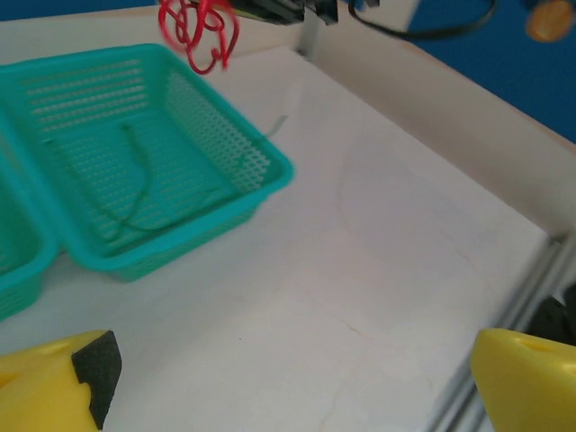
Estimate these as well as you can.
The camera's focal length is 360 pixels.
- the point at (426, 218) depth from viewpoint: 592 mm
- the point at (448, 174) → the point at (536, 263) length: 214 mm
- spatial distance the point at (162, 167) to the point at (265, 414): 365 mm
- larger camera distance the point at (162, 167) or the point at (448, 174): The point at (448, 174)
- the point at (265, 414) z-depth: 358 mm
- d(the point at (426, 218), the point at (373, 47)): 443 mm
